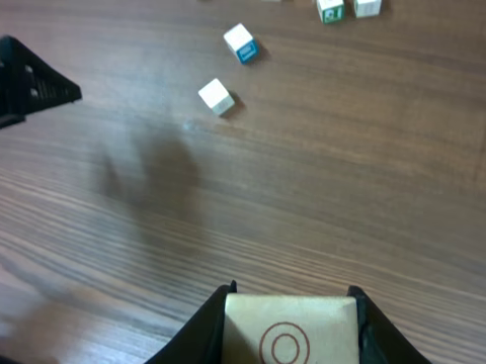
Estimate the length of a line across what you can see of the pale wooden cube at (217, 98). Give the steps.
Physical span ≈ 3.9 cm
Opposite edges: (207, 85), (226, 109)
Span in the image = √((226 - 207)² + (109 - 85)²) = 31 px
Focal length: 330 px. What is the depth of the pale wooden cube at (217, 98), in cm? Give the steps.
Depth = focal length × physical span / span in the image = 330 × 3.9 / 31 = 41.5 cm
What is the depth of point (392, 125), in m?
0.412
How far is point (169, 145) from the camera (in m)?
0.445
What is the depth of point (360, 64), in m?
0.433
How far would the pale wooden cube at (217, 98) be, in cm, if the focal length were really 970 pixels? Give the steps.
Depth = focal length × physical span / span in the image = 970 × 3.9 / 31 = 122.0 cm
